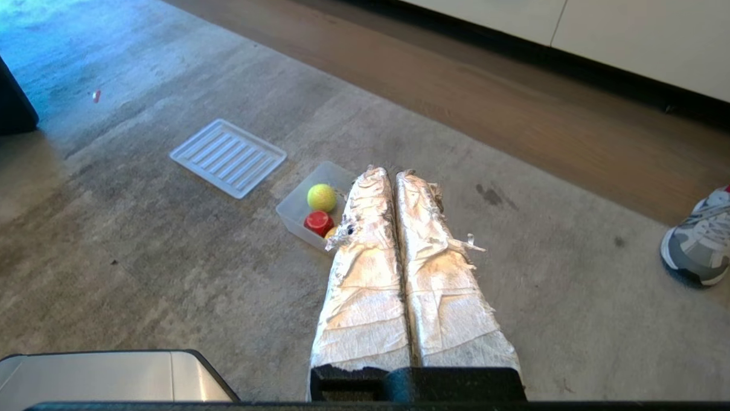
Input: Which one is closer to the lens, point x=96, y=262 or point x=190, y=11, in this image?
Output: Point x=96, y=262
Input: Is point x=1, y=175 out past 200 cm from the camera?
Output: Nope
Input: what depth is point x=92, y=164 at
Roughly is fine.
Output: Around 103 cm
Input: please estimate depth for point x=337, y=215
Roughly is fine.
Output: Around 86 cm
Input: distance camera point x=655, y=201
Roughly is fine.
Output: Around 93 cm
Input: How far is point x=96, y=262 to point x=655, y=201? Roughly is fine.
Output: Around 130 cm
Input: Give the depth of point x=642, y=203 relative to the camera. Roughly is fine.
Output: Around 93 cm
